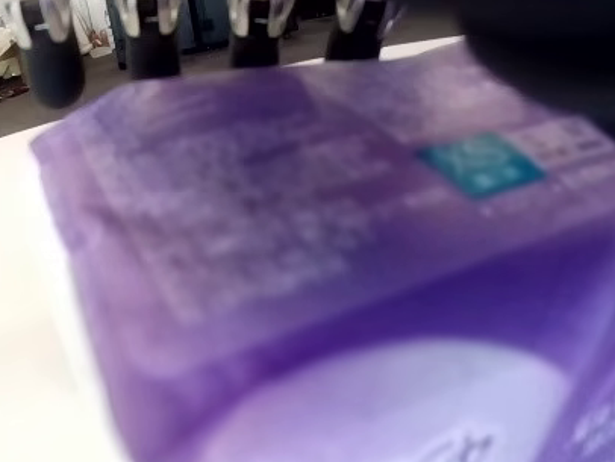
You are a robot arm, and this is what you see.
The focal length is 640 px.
Check if pixel 199,115 is closer to camera than pixel 559,293. no
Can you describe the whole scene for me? A purple, soft-looking package with blurry printed text and a small teal label lies on a white surface, filling most of the view. The dark fingertips of a gripper reach in along the top edge, with another dark shape at the upper right. Behind them is a grey-brown floor with some clutter in the upper left.
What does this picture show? It shows a blurry close-up of a purple package on a white surface, with black robotic fingertips above it.
Find the distance between the pack at 364,358 and the camera. The camera is 4.3 cm from the pack at 364,358.
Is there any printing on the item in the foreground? Yes, there is blurry printing on it.
